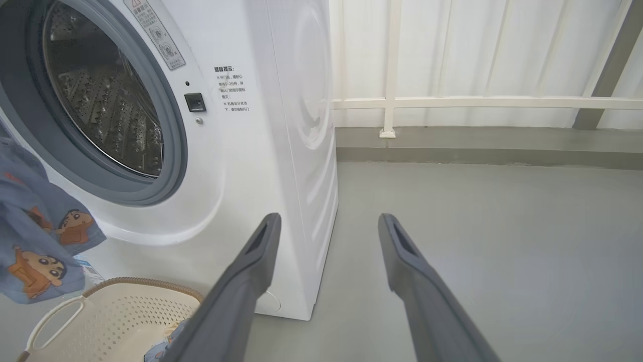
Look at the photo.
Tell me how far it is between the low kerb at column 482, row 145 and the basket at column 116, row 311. 1294 mm.
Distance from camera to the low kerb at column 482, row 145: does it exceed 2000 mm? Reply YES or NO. NO.
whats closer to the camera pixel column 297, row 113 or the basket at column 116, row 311 Pixel column 297, row 113.
